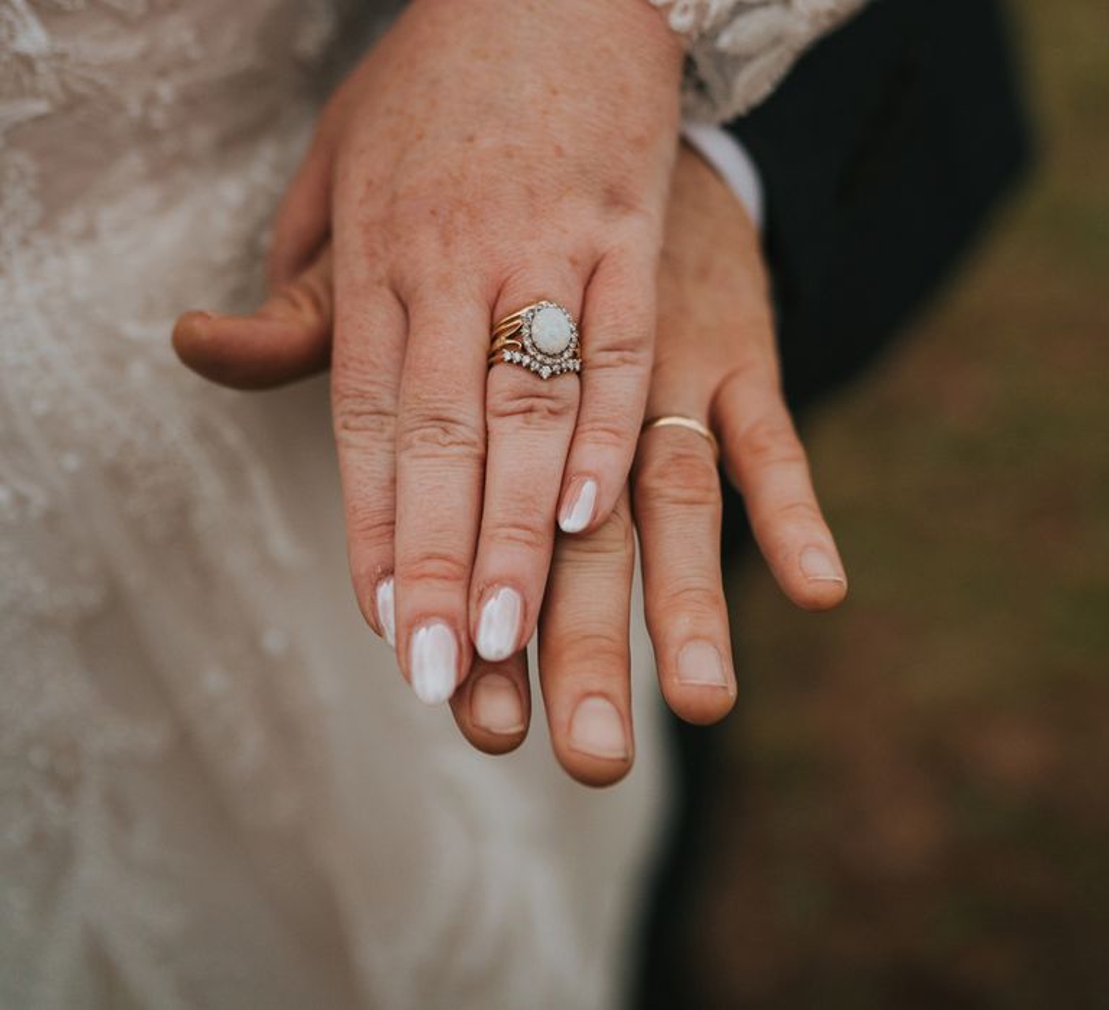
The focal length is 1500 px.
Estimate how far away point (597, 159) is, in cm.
31.3
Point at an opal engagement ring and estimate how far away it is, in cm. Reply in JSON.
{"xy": [537, 341], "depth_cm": 29.9}
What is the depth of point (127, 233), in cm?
33.0
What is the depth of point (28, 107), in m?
0.307
